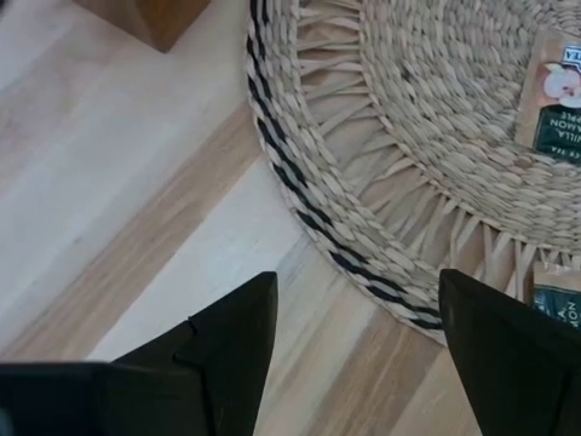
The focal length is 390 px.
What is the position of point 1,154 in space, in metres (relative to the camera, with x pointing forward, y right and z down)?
(0.208, -0.144, -0.032)

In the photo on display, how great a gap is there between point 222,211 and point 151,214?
3.4 centimetres

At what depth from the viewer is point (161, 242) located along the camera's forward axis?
19.5 cm

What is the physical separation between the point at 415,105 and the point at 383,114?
19 mm

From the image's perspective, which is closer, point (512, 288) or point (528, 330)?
point (528, 330)

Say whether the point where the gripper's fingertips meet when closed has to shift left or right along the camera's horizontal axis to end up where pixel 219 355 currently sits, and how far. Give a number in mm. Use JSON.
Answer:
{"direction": "left", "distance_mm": 32}

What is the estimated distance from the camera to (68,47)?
224 millimetres

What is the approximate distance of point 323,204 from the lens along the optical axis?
195 mm

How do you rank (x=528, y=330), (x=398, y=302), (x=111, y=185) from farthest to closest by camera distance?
(x=111, y=185) > (x=398, y=302) > (x=528, y=330)

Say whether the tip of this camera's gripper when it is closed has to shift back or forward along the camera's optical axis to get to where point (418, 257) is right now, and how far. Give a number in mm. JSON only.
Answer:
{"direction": "forward", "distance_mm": 80}

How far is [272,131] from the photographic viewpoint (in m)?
0.206

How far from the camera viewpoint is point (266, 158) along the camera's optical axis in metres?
0.205

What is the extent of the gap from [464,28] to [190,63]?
0.516 feet

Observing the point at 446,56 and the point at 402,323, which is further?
the point at 446,56

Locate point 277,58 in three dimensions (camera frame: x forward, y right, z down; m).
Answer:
(0.217, -0.007, -0.087)

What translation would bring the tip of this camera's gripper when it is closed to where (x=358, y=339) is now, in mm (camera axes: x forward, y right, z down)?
(74, 12, 37)

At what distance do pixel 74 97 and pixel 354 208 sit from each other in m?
0.158

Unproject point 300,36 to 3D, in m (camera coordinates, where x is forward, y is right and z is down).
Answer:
(0.220, 0.006, -0.101)

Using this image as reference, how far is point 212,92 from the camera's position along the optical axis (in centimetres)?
21.5

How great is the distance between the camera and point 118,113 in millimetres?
213

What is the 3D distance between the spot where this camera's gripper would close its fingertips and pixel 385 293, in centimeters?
8.1

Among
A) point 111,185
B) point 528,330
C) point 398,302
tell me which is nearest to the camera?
point 528,330

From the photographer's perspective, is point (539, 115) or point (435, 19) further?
point (435, 19)

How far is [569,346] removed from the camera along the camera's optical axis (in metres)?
0.060

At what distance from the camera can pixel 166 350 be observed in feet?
0.217

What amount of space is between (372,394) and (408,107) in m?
0.147

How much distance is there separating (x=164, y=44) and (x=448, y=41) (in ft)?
0.515
